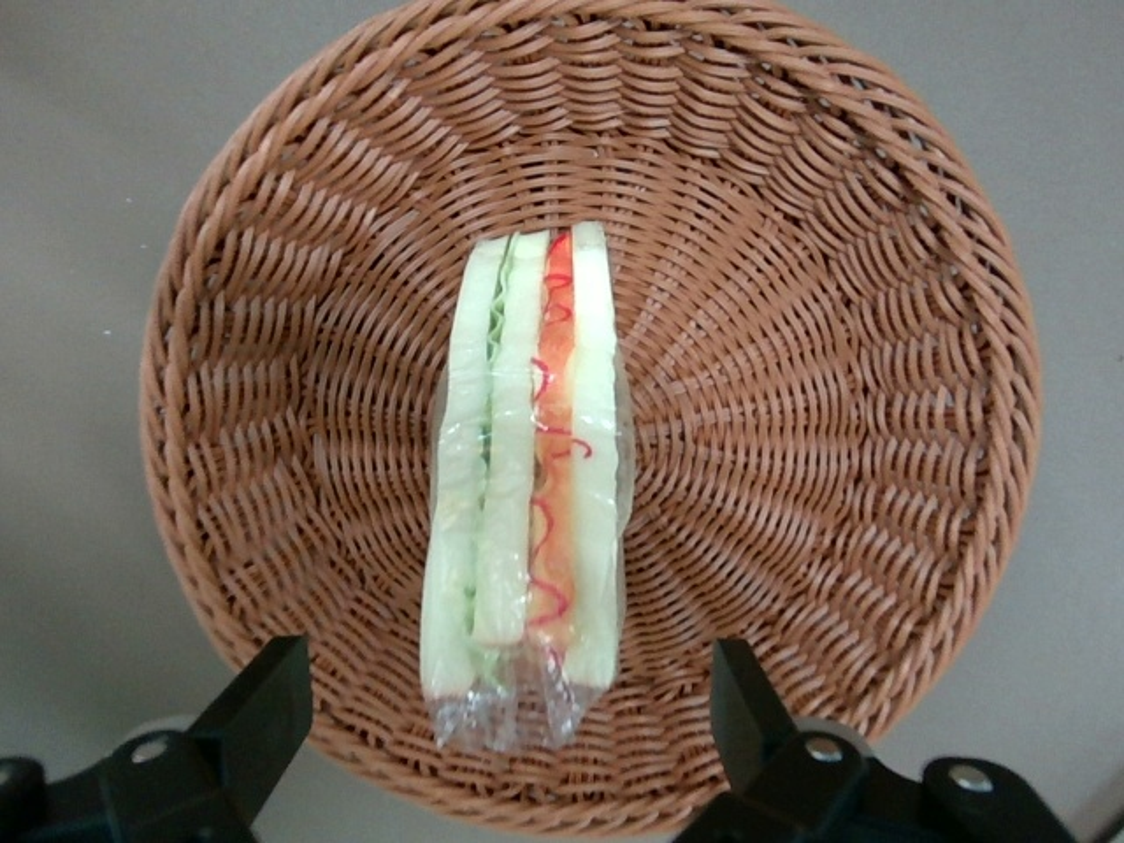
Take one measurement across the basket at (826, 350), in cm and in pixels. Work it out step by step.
Actual size ≈ 29.2 cm
Edges: (141, 417), (1040, 417)
Size in pixels = 1040 - 141 = 899 px
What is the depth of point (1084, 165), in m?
0.253
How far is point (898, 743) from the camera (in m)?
0.306
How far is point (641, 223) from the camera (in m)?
0.249
